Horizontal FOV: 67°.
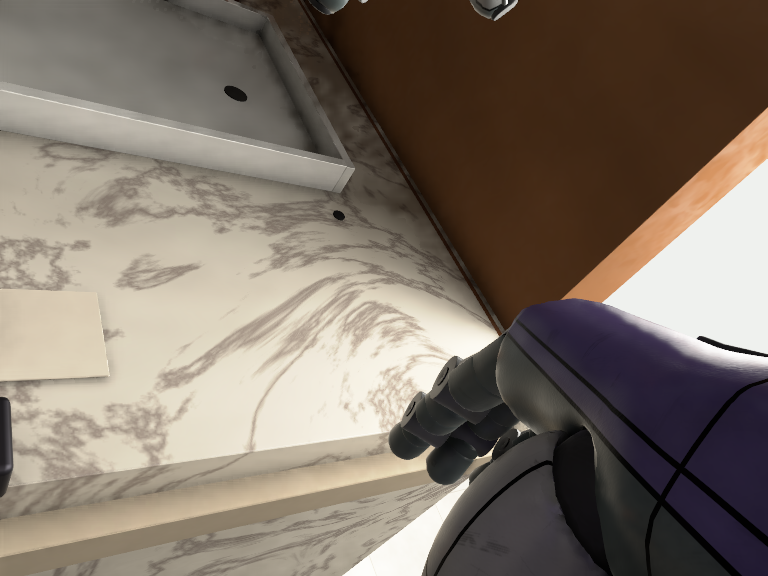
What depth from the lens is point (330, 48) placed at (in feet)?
4.530

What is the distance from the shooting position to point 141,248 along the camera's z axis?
65.5 cm

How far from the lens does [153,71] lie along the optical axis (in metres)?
0.883

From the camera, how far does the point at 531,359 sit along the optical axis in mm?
114

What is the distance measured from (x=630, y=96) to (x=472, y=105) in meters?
0.299

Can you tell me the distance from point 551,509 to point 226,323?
1.969 ft

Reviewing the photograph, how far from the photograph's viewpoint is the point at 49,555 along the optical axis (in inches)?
19.12

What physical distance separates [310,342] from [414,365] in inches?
6.01

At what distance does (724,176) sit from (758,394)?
0.821 metres

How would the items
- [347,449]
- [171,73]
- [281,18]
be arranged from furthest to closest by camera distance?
[281,18] → [171,73] → [347,449]

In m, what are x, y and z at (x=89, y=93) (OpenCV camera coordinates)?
(-0.391, -0.259, 0.767)

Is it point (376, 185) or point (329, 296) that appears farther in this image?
point (376, 185)

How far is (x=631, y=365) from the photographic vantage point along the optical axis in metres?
0.086

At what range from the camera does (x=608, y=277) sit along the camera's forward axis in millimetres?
871

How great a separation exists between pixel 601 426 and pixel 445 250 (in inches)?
37.20

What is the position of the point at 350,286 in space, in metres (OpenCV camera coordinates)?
(-0.047, -0.002, 0.809)

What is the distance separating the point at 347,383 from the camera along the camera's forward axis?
683mm

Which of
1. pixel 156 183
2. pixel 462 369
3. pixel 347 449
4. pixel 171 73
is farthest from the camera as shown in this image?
pixel 171 73

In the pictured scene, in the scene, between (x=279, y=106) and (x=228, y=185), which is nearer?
(x=228, y=185)

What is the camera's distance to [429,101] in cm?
111.2

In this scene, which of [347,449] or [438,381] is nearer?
[438,381]

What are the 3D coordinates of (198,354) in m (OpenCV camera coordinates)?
(-0.193, 0.069, 0.600)

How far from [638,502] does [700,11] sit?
846mm
